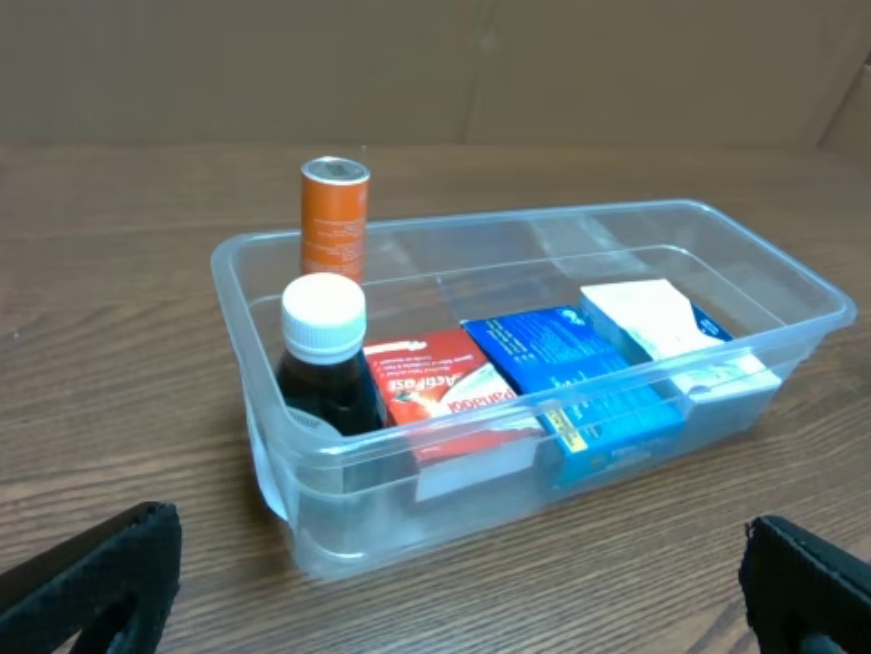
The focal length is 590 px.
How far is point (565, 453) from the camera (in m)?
0.282
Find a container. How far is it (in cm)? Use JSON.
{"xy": [470, 266], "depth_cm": 33.5}
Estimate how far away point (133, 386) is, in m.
0.314
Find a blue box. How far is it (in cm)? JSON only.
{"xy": [543, 346], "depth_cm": 34.7}
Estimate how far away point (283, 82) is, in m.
0.554
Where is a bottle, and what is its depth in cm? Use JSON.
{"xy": [322, 373], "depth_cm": 21.9}
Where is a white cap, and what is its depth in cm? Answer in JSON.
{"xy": [322, 300], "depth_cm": 21.4}
